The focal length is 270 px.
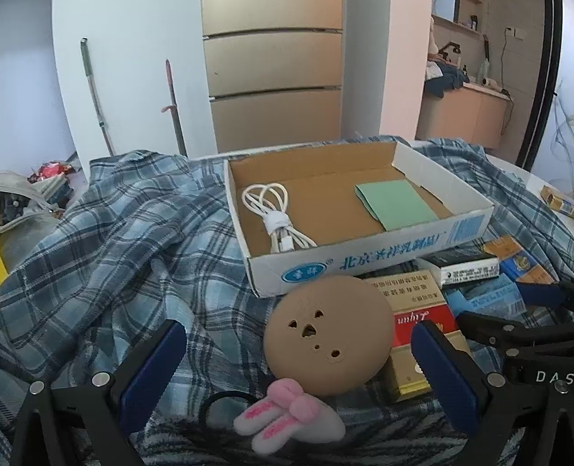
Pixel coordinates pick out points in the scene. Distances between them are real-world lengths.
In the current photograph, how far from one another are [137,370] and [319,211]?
0.238 m

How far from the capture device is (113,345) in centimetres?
14.9

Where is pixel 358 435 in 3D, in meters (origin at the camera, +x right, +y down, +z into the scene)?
(0.036, 0.105, 0.108)

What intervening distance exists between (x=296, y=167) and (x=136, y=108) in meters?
1.402

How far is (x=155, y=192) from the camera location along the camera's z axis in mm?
296

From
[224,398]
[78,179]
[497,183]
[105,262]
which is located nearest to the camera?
[224,398]

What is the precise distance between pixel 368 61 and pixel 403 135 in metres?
0.433

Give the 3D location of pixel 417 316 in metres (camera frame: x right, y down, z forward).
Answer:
(0.085, 0.054, 0.156)

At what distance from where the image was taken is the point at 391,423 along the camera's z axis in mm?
111

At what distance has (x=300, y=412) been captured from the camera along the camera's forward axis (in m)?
0.104

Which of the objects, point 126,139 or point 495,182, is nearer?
point 495,182

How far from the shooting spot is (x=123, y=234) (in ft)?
0.766

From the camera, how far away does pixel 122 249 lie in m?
0.212

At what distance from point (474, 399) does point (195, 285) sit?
0.661ft

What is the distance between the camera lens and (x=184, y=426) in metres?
0.103

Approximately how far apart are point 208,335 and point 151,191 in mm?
208

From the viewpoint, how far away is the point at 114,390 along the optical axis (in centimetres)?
5.8

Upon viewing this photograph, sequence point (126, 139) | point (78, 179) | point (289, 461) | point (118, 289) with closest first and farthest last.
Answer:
point (289, 461) < point (118, 289) < point (126, 139) < point (78, 179)

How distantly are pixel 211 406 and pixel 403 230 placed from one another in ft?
0.569

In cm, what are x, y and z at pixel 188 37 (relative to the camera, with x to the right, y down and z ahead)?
(-52.9, -102.6, 107.4)

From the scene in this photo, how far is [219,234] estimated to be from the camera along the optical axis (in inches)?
10.07

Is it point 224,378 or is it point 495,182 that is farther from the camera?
point 495,182

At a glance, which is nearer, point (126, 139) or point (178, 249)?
point (178, 249)
